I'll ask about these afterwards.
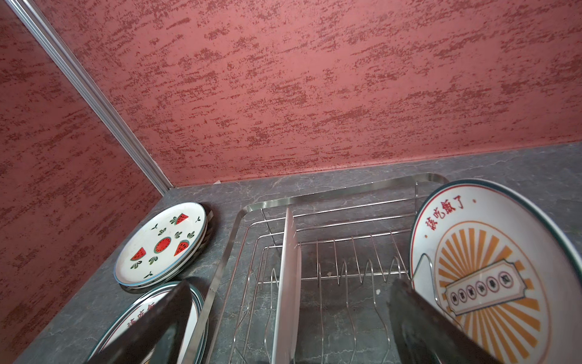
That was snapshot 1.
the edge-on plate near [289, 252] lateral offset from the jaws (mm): right 3
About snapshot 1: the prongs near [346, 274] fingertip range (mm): 262
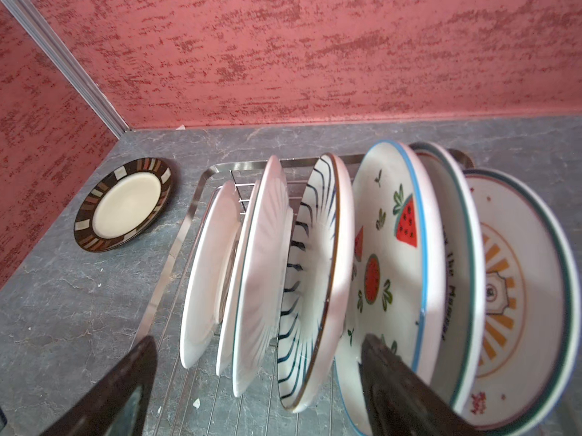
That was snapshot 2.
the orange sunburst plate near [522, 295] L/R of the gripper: right
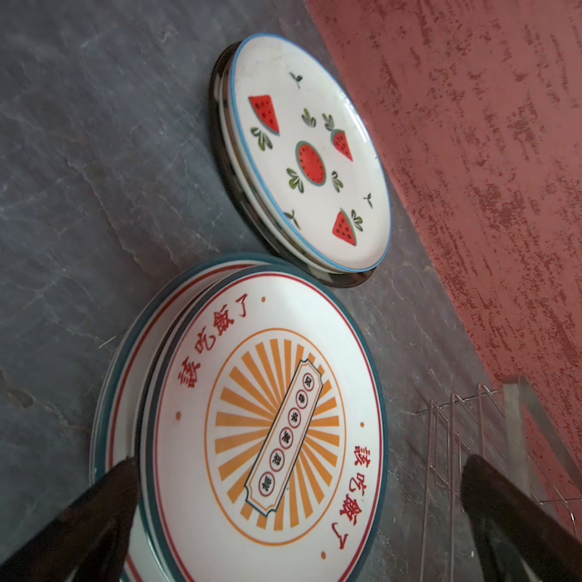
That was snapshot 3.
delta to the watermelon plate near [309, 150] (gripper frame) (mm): right 13 / up 59 / forward 257
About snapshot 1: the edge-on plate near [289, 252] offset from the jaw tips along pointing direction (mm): 76
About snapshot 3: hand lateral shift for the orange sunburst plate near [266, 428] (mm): left 18
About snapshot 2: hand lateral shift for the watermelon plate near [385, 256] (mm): right 102
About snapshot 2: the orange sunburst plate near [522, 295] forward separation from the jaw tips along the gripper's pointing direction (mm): 47
